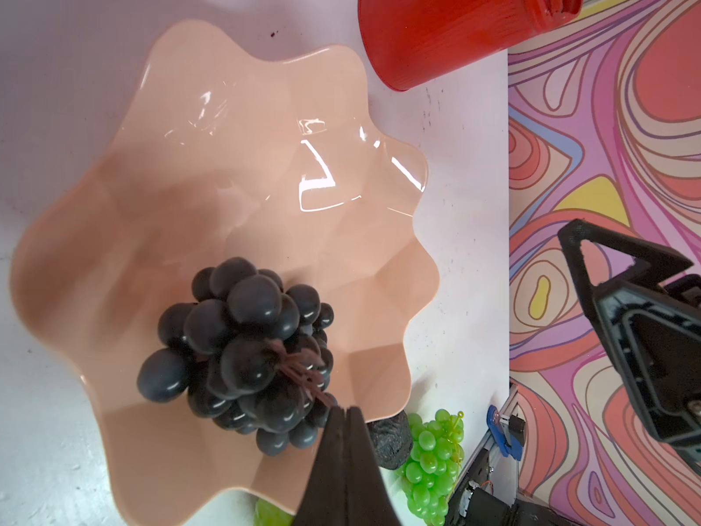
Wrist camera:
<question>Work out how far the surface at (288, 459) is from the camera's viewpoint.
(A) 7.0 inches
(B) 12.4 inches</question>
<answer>A</answer>
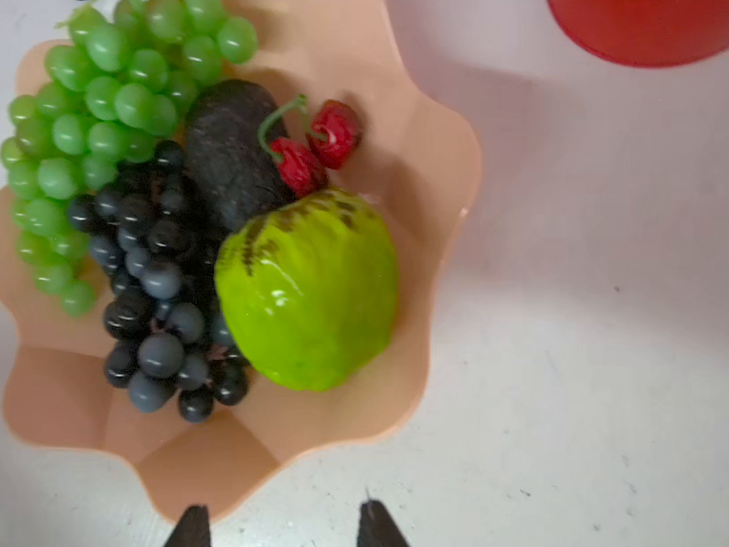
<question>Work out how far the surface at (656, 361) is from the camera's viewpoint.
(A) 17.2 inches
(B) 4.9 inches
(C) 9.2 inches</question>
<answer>C</answer>
